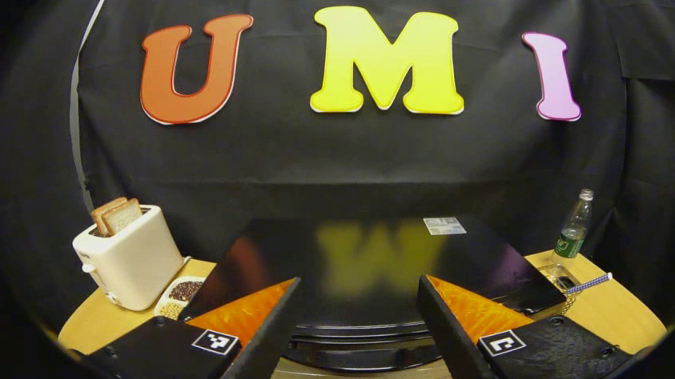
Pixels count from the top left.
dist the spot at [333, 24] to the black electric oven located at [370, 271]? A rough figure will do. Around 54cm, point to point.
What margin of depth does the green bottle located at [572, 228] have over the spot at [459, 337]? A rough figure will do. 24cm behind.
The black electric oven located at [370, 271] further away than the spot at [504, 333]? Yep.
